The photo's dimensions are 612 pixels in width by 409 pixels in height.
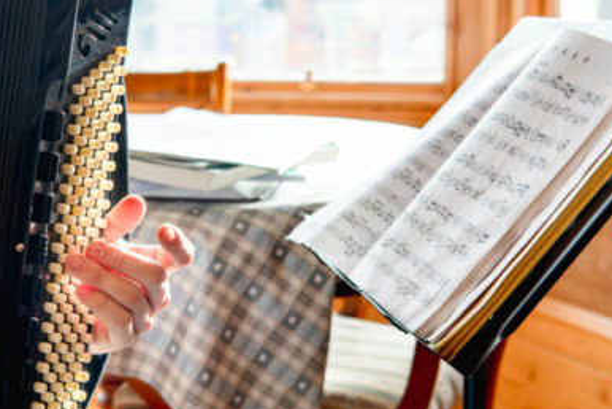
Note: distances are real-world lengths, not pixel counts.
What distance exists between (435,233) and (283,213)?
477 millimetres

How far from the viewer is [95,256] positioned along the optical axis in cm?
99

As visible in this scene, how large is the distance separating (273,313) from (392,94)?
1471mm

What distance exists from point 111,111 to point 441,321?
0.33m

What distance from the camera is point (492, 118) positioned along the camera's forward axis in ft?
3.30

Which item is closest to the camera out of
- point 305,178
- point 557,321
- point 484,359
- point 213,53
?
point 484,359

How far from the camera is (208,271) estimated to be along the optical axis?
1.41 metres

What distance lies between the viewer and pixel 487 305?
88 cm

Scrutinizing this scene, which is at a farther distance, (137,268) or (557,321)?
(557,321)

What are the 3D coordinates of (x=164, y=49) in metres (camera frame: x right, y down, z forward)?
(-0.38, -0.41, 3.02)

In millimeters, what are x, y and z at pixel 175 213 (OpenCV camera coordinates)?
(-168, 11, 1441)

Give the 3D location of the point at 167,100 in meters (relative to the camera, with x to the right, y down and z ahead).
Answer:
(-0.28, -0.21, 2.23)

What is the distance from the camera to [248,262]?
1.40 meters

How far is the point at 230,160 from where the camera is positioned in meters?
1.45

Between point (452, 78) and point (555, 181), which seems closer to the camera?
point (555, 181)

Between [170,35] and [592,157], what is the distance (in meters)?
2.21

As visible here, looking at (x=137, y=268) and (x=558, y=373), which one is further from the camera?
(x=558, y=373)

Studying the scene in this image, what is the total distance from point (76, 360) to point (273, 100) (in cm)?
194

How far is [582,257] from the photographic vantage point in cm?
244

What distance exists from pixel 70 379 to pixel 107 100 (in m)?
0.24

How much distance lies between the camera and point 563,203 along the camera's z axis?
896 mm

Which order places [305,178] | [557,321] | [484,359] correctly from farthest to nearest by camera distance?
[557,321], [305,178], [484,359]

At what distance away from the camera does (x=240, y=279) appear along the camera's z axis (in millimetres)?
1407
